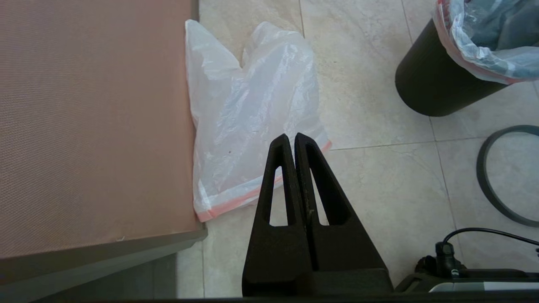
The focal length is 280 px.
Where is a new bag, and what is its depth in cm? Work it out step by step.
Position in the image: (252, 117)
Endpoints: (193, 121), (318, 114)
Apparent size = √((318 − 193)² + (121 − 114)²) = 125 px
Real size ≈ 27.2 cm
Distance = focal length × real size / apparent size = 280 × 27.2 / 125 = 60.9 cm
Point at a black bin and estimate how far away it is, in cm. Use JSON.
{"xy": [429, 84], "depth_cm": 62.9}
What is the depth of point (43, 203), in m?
0.218
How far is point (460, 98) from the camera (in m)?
0.616
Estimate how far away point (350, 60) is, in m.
0.771
